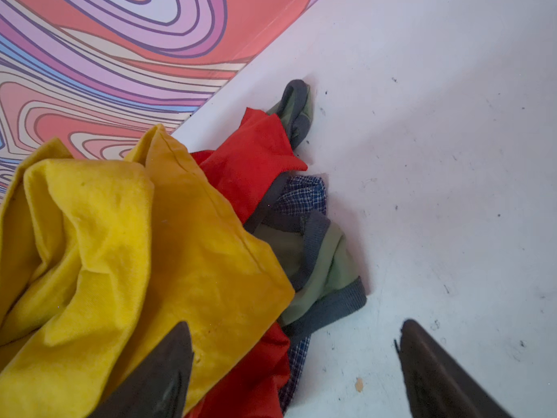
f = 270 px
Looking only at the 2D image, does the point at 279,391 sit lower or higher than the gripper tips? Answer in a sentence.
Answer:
In the 2D image, the point at 279,391 appears lower than the gripper tips.
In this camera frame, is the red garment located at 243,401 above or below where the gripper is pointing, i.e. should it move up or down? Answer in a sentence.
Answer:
For the jaws to point directly at the red garment located at 243,401, the camera frame direction is down.
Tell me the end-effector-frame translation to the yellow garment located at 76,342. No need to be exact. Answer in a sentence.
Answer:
Move 4 inches to the left, 2 inches down and 1 inch forward.
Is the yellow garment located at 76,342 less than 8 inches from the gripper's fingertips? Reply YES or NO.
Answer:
YES.
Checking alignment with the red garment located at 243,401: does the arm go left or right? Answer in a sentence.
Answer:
With respect to the fingers, the red garment located at 243,401 is located on the left.
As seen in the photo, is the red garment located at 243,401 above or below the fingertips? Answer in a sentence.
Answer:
In the photo, the red garment located at 243,401 is below the fingertips.
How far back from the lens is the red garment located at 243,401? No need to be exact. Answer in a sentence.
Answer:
The red garment located at 243,401 appears at a camera distance of 7 inches.
